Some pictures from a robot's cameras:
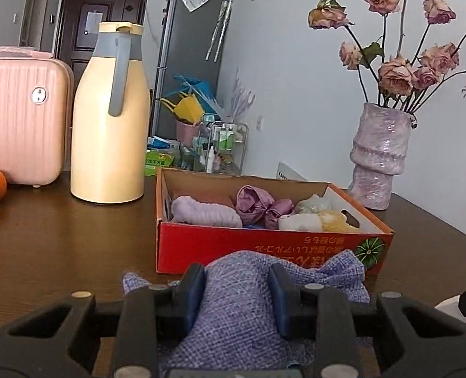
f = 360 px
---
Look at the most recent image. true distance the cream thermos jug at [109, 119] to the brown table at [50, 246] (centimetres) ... 22.6
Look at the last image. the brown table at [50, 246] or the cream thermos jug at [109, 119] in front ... brown table
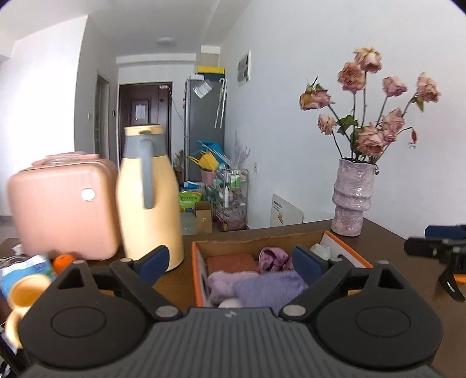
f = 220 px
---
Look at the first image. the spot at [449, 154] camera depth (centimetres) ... 79.2
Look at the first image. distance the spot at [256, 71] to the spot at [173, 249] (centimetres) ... 204.4
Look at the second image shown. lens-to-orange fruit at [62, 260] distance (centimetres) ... 35.1
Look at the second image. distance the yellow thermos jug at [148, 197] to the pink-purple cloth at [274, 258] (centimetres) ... 28.4
